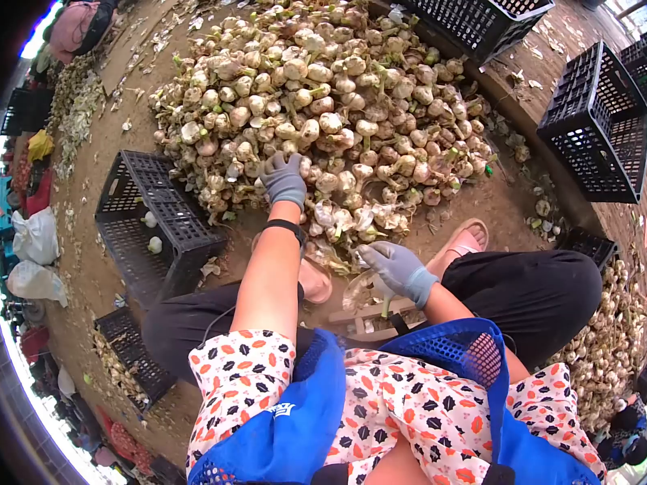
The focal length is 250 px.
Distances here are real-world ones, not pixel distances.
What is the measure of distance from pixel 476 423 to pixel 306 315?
65.2cm

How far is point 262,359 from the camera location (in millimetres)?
238

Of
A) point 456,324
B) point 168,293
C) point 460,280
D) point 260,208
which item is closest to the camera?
point 456,324

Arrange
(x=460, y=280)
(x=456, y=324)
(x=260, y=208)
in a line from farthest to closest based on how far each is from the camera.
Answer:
(x=260, y=208)
(x=460, y=280)
(x=456, y=324)

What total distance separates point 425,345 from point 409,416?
139 mm

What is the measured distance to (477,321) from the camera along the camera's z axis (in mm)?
233

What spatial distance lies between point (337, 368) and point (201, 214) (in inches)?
27.49

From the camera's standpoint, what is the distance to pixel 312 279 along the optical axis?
65.5 cm

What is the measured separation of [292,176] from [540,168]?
0.783m

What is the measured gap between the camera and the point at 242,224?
2.419ft

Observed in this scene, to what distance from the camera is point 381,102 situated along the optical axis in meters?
0.513

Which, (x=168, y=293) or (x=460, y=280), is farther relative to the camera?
(x=168, y=293)

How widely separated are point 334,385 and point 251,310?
5.84 inches

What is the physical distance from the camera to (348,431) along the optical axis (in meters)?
0.158

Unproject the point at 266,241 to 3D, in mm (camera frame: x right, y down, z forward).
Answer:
(-90, -2, 388)

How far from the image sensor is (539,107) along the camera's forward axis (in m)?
0.429

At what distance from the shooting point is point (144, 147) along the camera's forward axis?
0.770 metres

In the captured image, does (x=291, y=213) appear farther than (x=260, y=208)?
No

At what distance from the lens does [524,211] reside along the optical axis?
591 mm

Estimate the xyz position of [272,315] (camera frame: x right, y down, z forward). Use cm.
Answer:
(-6.3, 8.8, 28.9)

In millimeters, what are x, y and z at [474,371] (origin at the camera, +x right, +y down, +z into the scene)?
(185, 164, 240)

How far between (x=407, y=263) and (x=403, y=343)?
0.384 ft
